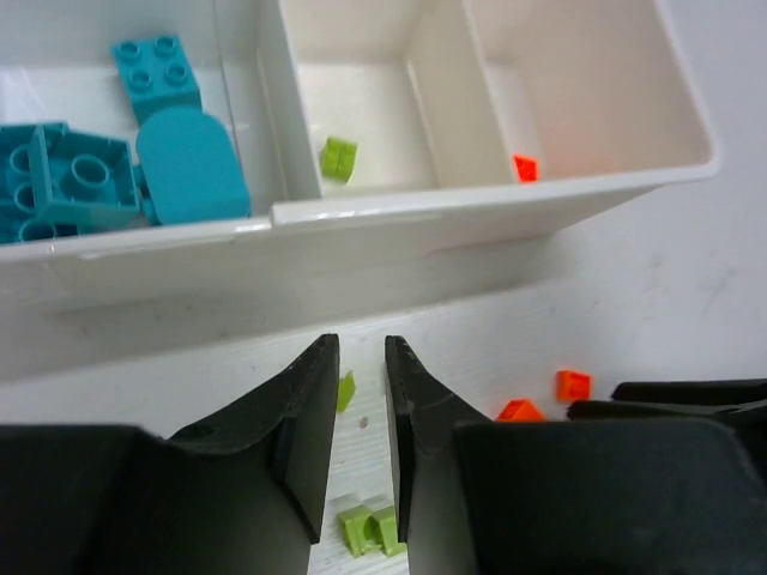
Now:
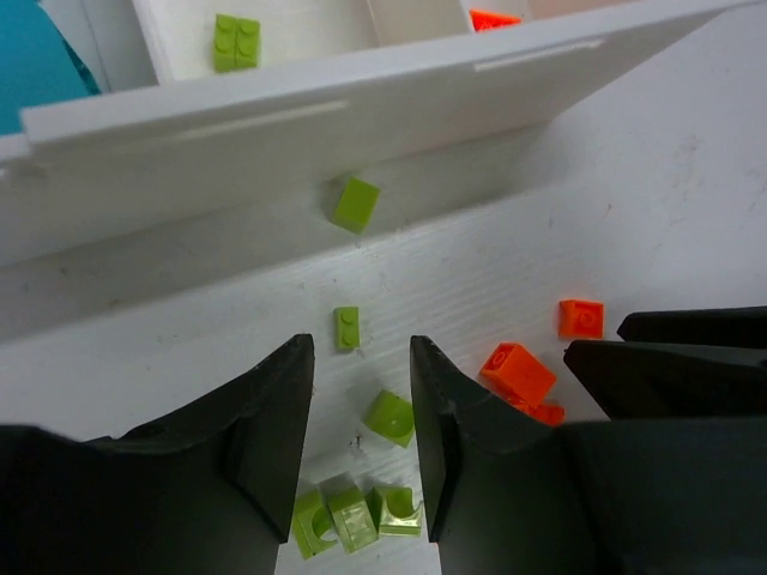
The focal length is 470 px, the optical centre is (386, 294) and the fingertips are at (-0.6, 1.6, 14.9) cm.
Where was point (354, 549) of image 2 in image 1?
[389, 552]
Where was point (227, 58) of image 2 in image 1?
[332, 167]
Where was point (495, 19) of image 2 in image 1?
[520, 160]
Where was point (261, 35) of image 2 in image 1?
[356, 152]
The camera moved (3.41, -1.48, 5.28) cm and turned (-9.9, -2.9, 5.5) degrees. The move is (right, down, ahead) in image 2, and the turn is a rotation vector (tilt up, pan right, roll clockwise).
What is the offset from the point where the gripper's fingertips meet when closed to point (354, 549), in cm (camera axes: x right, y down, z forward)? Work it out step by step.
Same point in image 1: (389, 552)
Lens distortion: small
With the camera's turn undone = (389, 552) rotated by (9.9, 2.9, -5.5) degrees = (431, 453)
Shift in y = 453 − 549 = -96 px
Pixels from centre = 453 − 294 = 159 px
Depth = (focal length × move down − pixels from centre × move ahead) / shift = (470 × (-1.48) − 159 × 5.28) / (-96) = (-695.6 − 839.52) / (-96) = -1535.12 / (-96) = 16.0 cm
Right of the camera = (x − centre x) × depth / focal length = (354 − 386) × 16.0 / 470 = -1.1 cm
Down from the camera = (y − centre y) × depth / focal length = (549 − 294) × 16.0 / 470 = 8.7 cm
From the fingertips = (right, down, depth) − fingertips = (-1.1, 8.7, 16.0) − (-0.6, 1.6, 14.9) = (-0.5, 7.1, 1.1) cm
If I closed now, would that point be between the fingertips? no
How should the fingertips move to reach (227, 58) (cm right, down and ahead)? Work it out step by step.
Same point in image 1: (332, 167)
Lens distortion: small
With the camera's turn undone = (332, 167) rotated by (9.9, 2.9, -5.5) degrees = (337, 81)
Shift in x = 337 − 227 = 110 px
Pixels from centre = 337 − 386 = -49 px
Depth = (focal length × move right − pixels from centre × move ahead) / shift = (470 × 3.41 − (-49) × 5.28) / 110 = (1602.7 − (-258.72)) / 110 = 1861.42 / 110 = 16.9 cm
Right of the camera = (x − centre x) × depth / focal length = (227 − 386) × 16.9 / 470 = -5.7 cm
Down from the camera = (y − centre y) × depth / focal length = (58 − 294) × 16.9 / 470 = -8.5 cm
From the fingertips = (right, down, depth) − fingertips = (-5.7, -8.5, 16.9) − (-0.6, 1.6, 14.9) = (-5.1, -10.1, 2.0) cm
If I closed now, would that point be between the fingertips? no
